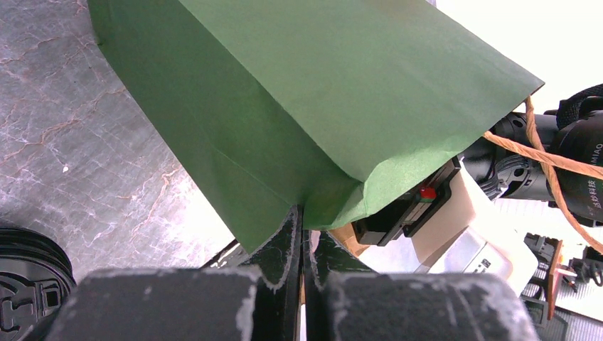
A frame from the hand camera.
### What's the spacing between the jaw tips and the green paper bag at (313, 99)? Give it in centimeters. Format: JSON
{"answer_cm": 5.3}

